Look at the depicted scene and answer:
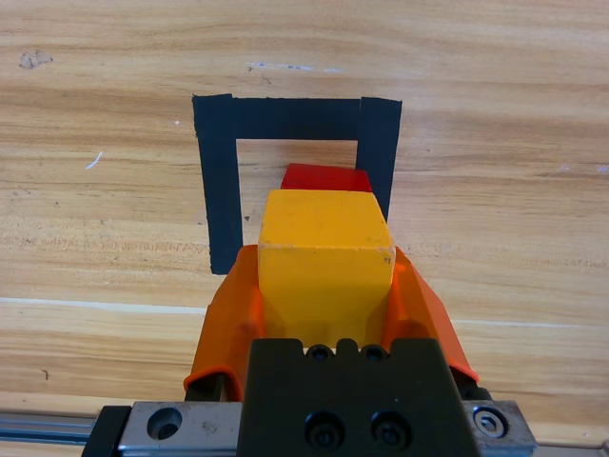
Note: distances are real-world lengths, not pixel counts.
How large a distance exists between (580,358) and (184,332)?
0.27 meters

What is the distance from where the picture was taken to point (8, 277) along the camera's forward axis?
240 mm

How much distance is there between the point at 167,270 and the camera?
0.757ft

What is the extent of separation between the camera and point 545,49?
0.17 meters

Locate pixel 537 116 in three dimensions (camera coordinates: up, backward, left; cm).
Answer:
(5.8, -17.8, -11.2)

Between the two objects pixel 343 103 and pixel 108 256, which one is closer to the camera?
pixel 343 103

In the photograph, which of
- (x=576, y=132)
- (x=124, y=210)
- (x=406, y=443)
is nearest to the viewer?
(x=406, y=443)

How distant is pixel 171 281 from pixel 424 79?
0.18 meters

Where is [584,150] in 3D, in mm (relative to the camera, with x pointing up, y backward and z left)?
(43, -184, -140)

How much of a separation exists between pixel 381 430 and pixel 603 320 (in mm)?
237

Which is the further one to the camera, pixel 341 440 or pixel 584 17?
pixel 584 17

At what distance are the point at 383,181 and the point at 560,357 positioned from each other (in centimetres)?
17.5

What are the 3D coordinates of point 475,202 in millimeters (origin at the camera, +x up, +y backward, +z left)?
(18, -199, -92)

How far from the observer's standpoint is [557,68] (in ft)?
0.55

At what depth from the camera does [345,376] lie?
7.4 cm

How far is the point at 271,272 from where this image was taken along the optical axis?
0.362 ft

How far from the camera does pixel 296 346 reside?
0.266 feet

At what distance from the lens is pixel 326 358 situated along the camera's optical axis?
8.1cm

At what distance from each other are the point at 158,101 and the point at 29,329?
19.4 cm

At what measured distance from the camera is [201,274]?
23.0cm

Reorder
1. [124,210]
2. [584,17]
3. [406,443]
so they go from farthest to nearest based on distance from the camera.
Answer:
[124,210] → [584,17] → [406,443]

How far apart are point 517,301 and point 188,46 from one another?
231 mm

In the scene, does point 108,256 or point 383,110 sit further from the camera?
point 108,256
